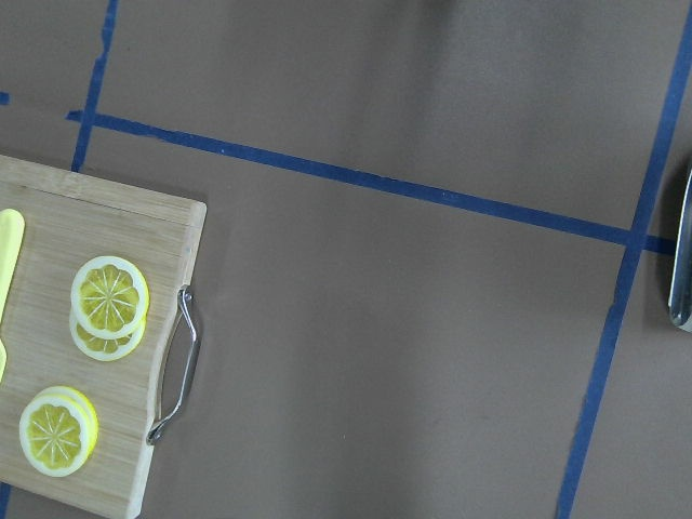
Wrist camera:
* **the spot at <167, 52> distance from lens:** 37.2 cm.
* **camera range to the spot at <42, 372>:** 37.0 cm.
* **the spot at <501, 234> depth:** 33.5 cm.
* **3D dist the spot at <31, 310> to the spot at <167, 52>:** 21.7 cm.
